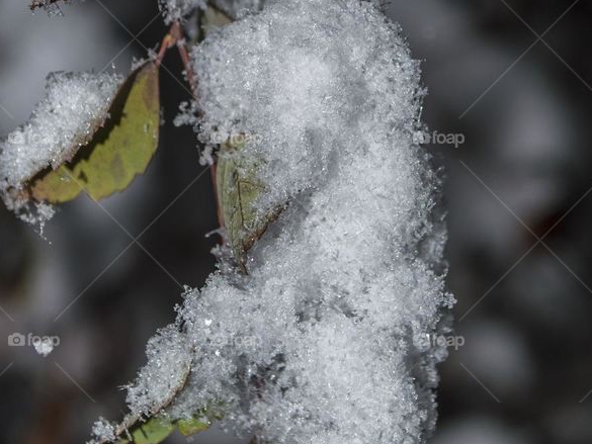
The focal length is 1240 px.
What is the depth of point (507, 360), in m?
0.237
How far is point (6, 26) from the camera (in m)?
0.253
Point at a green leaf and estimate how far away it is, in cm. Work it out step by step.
Pixel: (110, 147)
Edge pixels: (59, 203), (159, 84)
Size in pixels = √((159 - 59)² + (203 - 84)²) = 155 px
True size ≈ 2.2 cm
Distance from the camera = focal length × true size / size in pixels = 1240 × 2.2 / 155 = 17.6 cm
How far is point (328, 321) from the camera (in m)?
0.187
